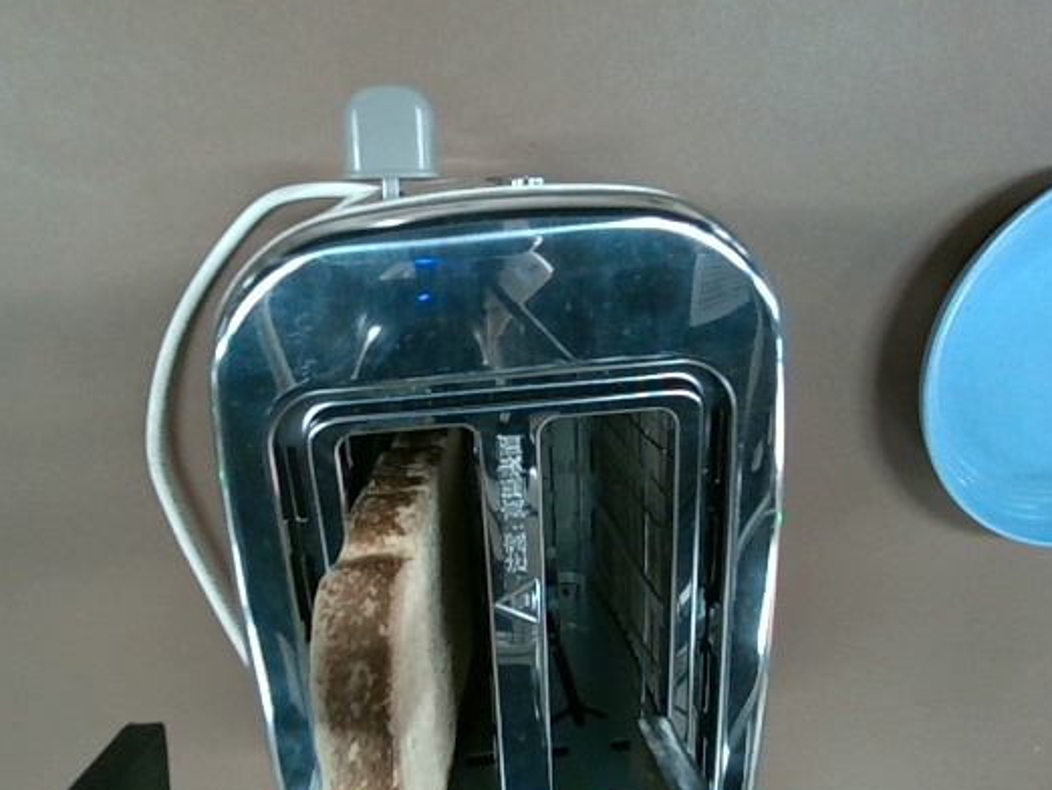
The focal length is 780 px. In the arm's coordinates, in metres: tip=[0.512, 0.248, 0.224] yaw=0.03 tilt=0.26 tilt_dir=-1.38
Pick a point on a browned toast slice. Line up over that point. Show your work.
Browned toast slice: at (396, 651)
Spot straight below the gripper: (405, 697)
Offset right in the image: about -0.002 m
Offset up in the image: about 0.009 m
Image right, in the arm's axes = (cos(yaw), sin(yaw)) = (cos(0.03), sin(0.03)) = (1.000, 0.030)
Image up, in the arm's axes = (-sin(yaw), cos(yaw)) = (-0.030, 1.000)
Move = offset right * image right + offset up * image up = -0.002 * (1.000, 0.030) + 0.009 * (-0.030, 1.000) = (-0.002, 0.009) m
New position = tip + move = (0.512, 0.248) + (-0.002, 0.009) = (0.510, 0.257) m
Length of the move = sqrt((-0.002)^2 + 0.009^2) = 0.009 m
Lined up before moving (within 0.02 m)? 0.009 < 0.02, so yes
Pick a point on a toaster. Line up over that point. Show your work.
Toaster: at (470, 293)
Spot straight below the gripper: (405, 697)
Offset right in the image: about 0.018 m
Offset up in the image: about 0.082 m
Image right, in the arm's axes = (cos(yaw), sin(yaw)) = (cos(0.03), sin(0.03)) = (1.000, 0.030)
Image up, in the arm's axes = (-sin(yaw), cos(yaw)) = (-0.030, 1.000)
Move = offset right * image right + offset up * image up = 0.018 * (1.000, 0.030) + 0.082 * (-0.030, 1.000) = (0.016, 0.083) m
New position = tip + move = (0.512, 0.248) + (0.016, 0.083) = (0.528, 0.331) m
Length of the move = sqrt(0.016^2 + 0.083^2) = 0.085 m
Lined up before moving (within 0.02 m)? 0.085 >= 0.02, so no
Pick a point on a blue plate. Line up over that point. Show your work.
Blue plate: at (1014, 400)
Spot straight below the gripper: (405, 697)
Offset right in the image: about 0.307 m
Offset up in the image: about -0.008 m, after correcting for the viewing angle (in raw pixels, the point is above the landing spot)
Image right, in the arm's axes = (cos(yaw), sin(yaw)) = (cos(0.03), sin(0.03)) = (1.000, 0.030)
Image up, in the arm's axes = (-sin(yaw), cos(yaw)) = (-0.030, 1.000)
Move = offset right * image right + offset up * image up = 0.307 * (1.000, 0.030) + (-0.008) * (-0.030, 1.000) = (0.307, 0.001) m
New position = tip + move = (0.512, 0.248) + (0.307, 0.001) = (0.819, 0.249) m
Length of the move = sqrt(0.307^2 + 0.001^2) = 0.307 m
Lined up before moving (within 0.02 m)? 0.307 >= 0.02, so no
